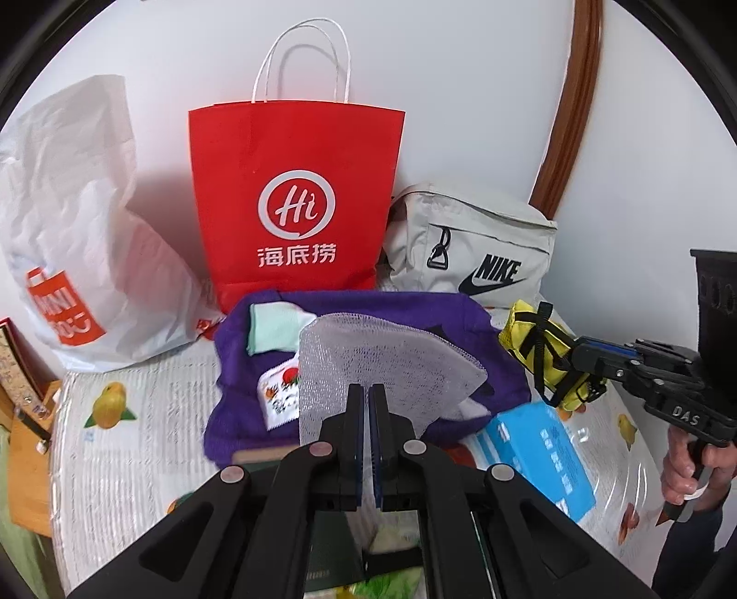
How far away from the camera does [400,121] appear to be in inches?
9.89

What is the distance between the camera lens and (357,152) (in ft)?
0.858

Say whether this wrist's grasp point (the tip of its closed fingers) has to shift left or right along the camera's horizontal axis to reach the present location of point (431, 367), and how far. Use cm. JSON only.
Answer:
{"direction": "right", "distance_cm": 3.6}

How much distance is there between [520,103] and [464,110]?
0.534ft

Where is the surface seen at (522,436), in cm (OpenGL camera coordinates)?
(16.0, -11.8, -23.7)

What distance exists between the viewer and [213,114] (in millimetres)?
186

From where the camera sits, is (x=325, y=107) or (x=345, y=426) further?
(x=325, y=107)

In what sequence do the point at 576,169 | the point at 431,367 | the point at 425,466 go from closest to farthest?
the point at 425,466, the point at 431,367, the point at 576,169

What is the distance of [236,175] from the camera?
9.43 inches

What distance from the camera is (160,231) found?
0.328 metres

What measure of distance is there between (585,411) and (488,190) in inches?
15.85

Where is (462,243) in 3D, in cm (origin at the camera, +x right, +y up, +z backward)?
(14.9, 11.5, -39.7)

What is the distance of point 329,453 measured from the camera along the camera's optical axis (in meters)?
0.075

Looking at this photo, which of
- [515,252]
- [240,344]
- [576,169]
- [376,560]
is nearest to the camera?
[376,560]

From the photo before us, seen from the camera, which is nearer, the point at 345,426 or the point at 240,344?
the point at 345,426

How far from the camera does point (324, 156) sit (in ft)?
0.835

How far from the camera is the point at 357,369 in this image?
0.144 metres

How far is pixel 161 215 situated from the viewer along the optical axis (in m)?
0.315

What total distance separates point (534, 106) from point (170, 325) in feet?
2.534

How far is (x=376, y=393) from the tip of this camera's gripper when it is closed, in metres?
0.020

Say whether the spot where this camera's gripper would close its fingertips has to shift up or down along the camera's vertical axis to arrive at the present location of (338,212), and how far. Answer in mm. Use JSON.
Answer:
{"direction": "up", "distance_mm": 158}

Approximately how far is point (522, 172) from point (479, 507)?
2.284 ft

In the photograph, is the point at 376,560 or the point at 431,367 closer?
the point at 431,367

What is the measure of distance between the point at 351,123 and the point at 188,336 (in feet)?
1.013

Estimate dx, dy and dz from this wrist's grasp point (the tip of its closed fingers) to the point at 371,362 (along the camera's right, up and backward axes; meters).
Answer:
(0.004, 0.013, -0.014)

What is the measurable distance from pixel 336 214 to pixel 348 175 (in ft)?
0.159

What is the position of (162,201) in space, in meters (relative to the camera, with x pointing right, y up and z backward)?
(-0.288, 0.170, -0.303)
